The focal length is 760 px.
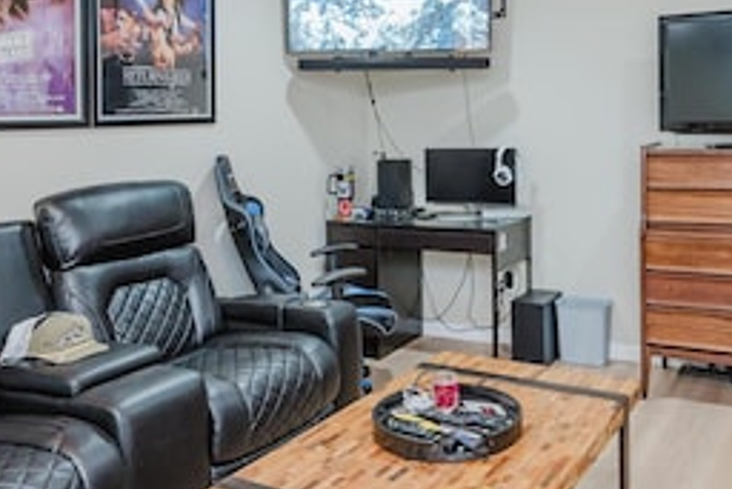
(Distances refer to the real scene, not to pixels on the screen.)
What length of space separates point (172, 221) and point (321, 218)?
4.74 feet

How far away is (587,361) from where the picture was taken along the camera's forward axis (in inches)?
157

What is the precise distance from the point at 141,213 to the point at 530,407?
1.71 meters

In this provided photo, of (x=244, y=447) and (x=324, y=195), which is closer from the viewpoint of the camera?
(x=244, y=447)

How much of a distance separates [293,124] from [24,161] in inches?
61.7

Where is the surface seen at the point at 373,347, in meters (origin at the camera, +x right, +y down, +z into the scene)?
(0.07, 0.55, 4.41)

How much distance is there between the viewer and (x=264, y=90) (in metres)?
4.12

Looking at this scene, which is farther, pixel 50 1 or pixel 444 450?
pixel 50 1

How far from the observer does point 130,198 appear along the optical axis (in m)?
3.10

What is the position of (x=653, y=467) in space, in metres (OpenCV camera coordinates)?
(1.10, 0.83, 2.90)

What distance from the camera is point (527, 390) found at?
2374mm

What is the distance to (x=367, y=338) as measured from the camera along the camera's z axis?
443 centimetres

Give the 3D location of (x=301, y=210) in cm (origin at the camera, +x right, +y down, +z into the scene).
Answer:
(-34, -22, 443)

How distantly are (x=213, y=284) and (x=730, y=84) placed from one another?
258 centimetres

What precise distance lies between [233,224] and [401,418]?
1746 mm

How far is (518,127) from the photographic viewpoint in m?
4.30

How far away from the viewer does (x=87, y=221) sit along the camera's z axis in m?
2.94

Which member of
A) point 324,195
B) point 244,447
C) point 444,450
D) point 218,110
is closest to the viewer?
point 444,450

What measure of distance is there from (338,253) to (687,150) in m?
2.02

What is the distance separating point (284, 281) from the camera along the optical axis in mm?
3582

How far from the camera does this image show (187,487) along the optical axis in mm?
2472

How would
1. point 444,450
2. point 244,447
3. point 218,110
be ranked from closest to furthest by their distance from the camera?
point 444,450 → point 244,447 → point 218,110
